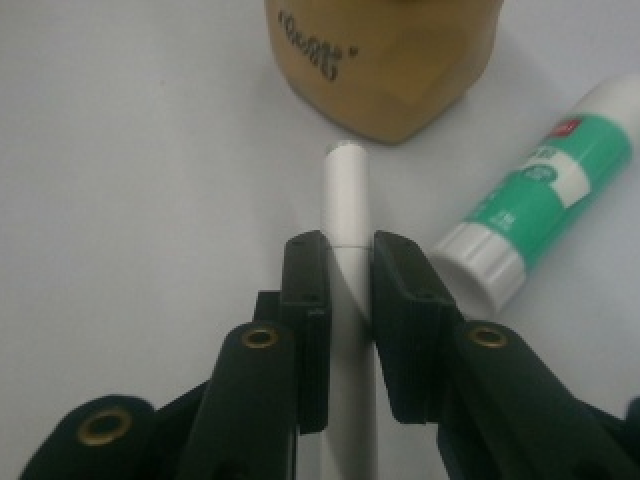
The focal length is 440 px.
For point [601, 221] versus the white pen located at [345, 201], the deeper object is point [601, 221].
The distance of the white pen located at [345, 201] from the green-and-white glue stick located at [553, 189] is about 6.7 centimetres.
From the viewpoint of this photo, the tan pouch-shaped holder located at [385, 61] is 13.0 centimetres away.
